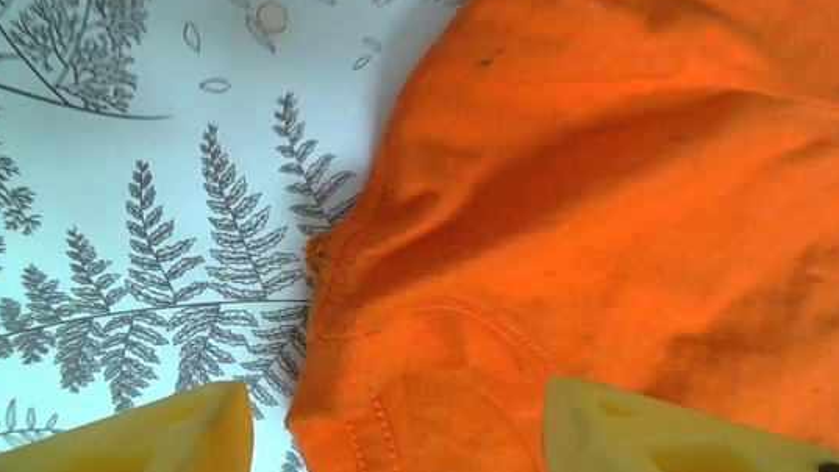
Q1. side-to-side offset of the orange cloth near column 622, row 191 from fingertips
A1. 65 mm right

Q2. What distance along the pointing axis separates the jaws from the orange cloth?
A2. 84 mm

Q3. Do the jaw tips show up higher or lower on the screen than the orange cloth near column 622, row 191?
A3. lower

